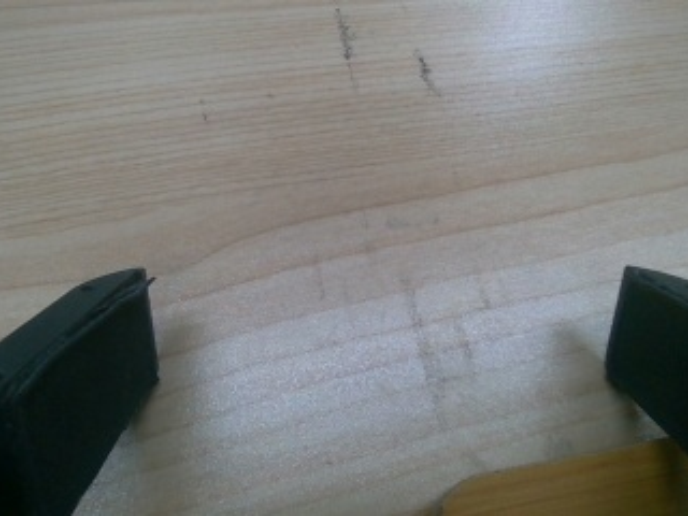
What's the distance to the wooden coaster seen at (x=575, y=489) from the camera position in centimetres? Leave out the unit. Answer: 8.3
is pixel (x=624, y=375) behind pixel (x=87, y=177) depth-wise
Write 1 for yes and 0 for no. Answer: 0
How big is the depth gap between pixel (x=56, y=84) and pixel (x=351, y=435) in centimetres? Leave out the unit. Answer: 4.0
